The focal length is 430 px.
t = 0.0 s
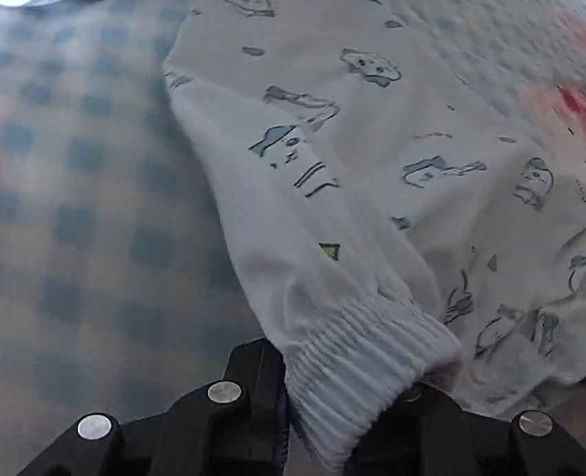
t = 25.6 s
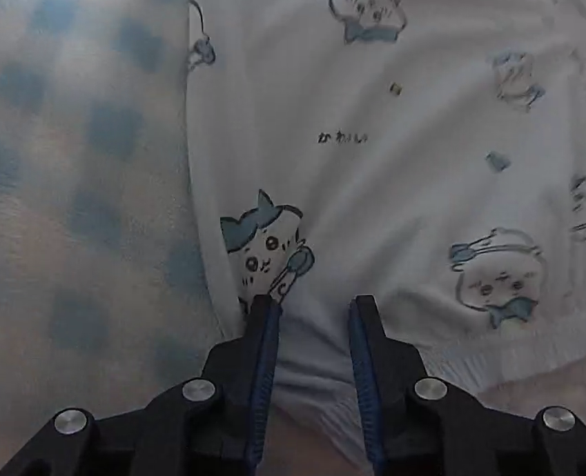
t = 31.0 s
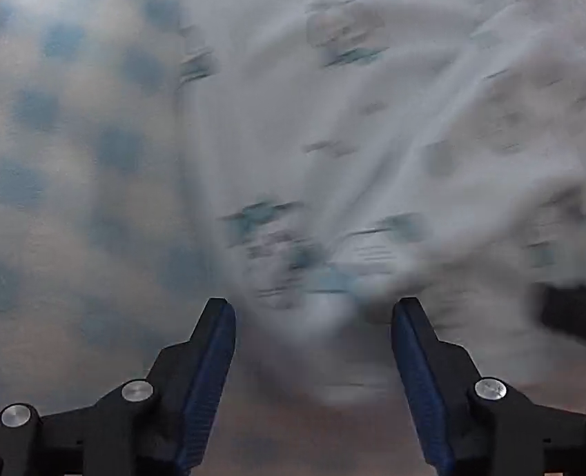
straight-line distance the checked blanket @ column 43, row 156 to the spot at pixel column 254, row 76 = 7.6 cm
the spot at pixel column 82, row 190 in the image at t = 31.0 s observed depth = 10.4 cm
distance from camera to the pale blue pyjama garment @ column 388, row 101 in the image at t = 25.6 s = 13.6 cm
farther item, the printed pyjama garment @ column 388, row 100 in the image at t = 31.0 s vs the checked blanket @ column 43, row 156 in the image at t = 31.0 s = the printed pyjama garment
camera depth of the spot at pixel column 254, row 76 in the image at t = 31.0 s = 14.0 cm
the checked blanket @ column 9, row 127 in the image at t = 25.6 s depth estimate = 8.6 cm
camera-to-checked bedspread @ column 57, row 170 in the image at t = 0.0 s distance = 14.4 cm
